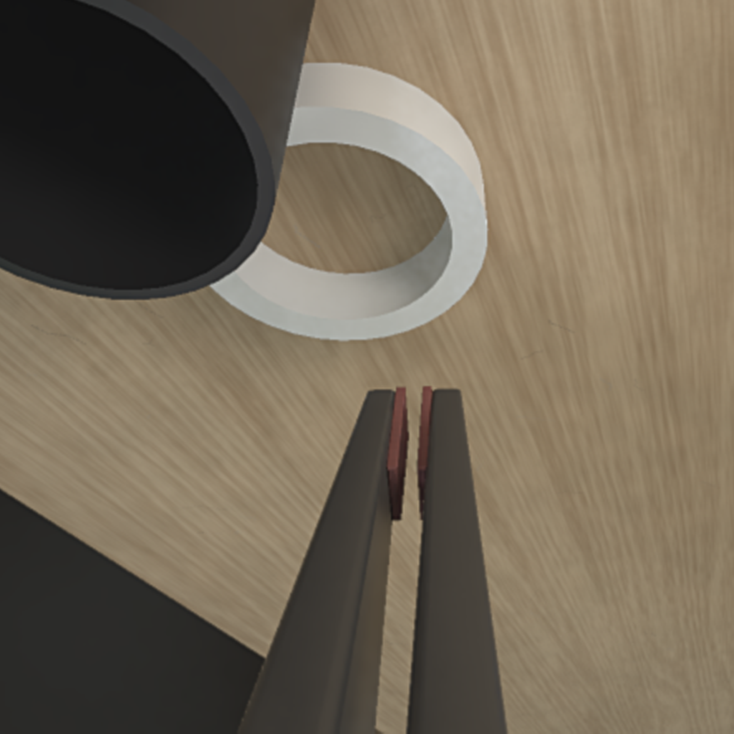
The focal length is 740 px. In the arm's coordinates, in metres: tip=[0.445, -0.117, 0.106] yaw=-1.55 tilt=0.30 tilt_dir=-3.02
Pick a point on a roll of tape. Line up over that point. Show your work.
Roll of tape: at (408, 284)
Going straight down, the gripper lands at: (416, 66)
Offset right in the picture ~ -0.008 m
Offset up in the picture ~ -0.079 m
Picture right, in the arm's axes = (cos(yaw), sin(yaw)) = (cos(-1.55), sin(-1.55)) = (0.021, -1.000)
Picture up, in the arm's axes = (-sin(yaw), cos(yaw)) = (1.000, 0.021)
Move = offset right * picture right + offset up * picture up = -0.008 * (0.021, -1.000) + (-0.079) * (1.000, 0.021) = (-0.079, 0.006) m
Target = tip + move = (0.445, -0.117) + (-0.079, 0.006) = (0.366, -0.111) m
Distance to move = sqrt((-0.079)**2 + 0.006**2) = 0.079 m
Lined up to begin with (within 0.02 m)? 0.079 >= 0.02, so no
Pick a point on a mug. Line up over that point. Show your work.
Mug: at (115, 111)
Going straight down, the gripper lands at: (416, 66)
Offset right in the picture ~ -0.074 m
Offset up in the picture ~ 0.014 m, ignoring height (the point only appears below the landing spot because of the viewpoint)
Picture right, in the arm's axes = (cos(yaw), sin(yaw)) = (cos(-1.55), sin(-1.55)) = (0.021, -1.000)
Picture up, in the arm's axes = (-sin(yaw), cos(yaw)) = (1.000, 0.021)
Move = offset right * picture right + offset up * picture up = -0.074 * (0.021, -1.000) + 0.014 * (1.000, 0.021) = (0.012, 0.074) m
Target = tip + move = (0.445, -0.117) + (0.012, 0.074) = (0.457, -0.043) m
Distance to move = sqrt(0.012**2 + 0.074**2) = 0.075 m
Lined up to begin with (within 0.02 m)? 0.075 >= 0.02, so no
